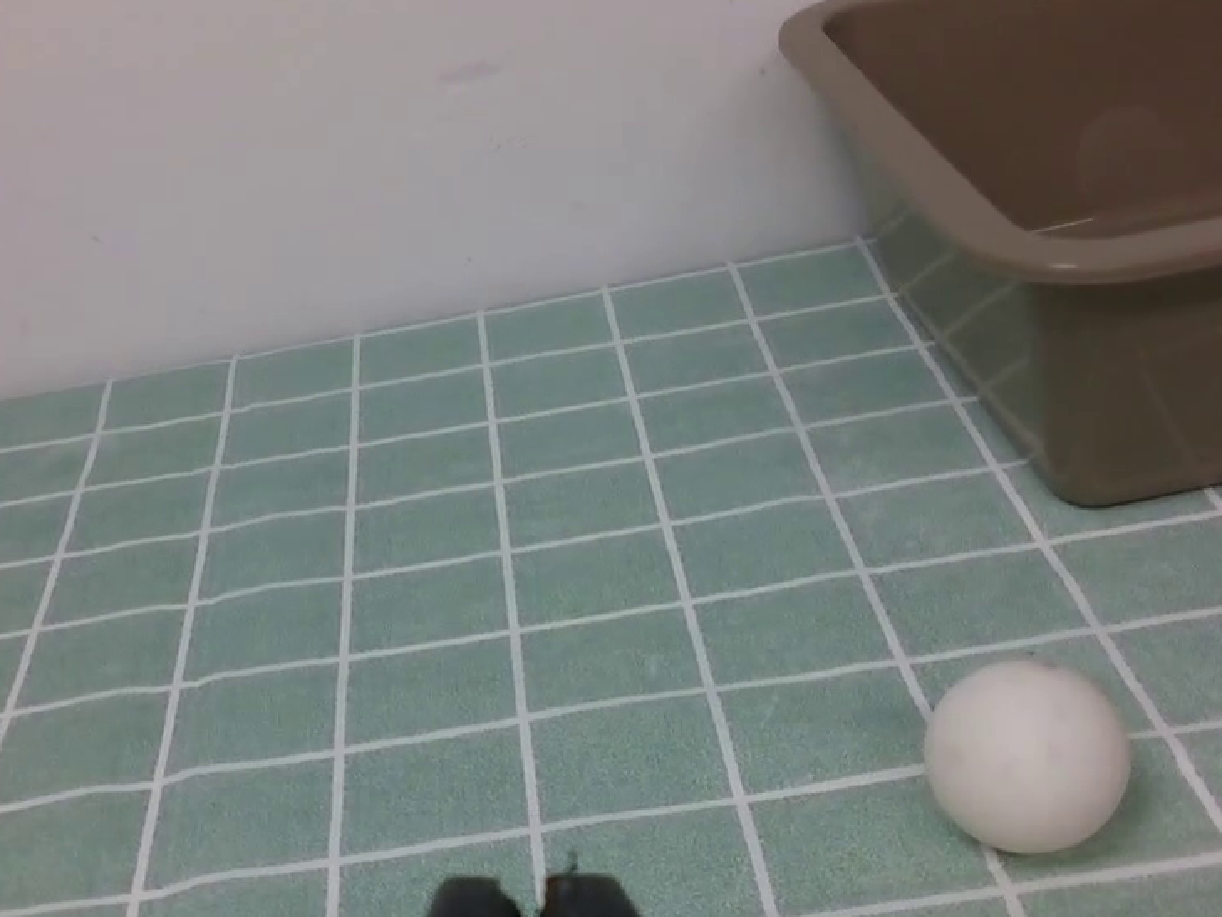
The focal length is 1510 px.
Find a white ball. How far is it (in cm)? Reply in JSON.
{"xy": [1028, 740], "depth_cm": 30.5}
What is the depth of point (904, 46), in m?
0.49
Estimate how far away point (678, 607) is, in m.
0.40
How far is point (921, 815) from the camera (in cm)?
32.9
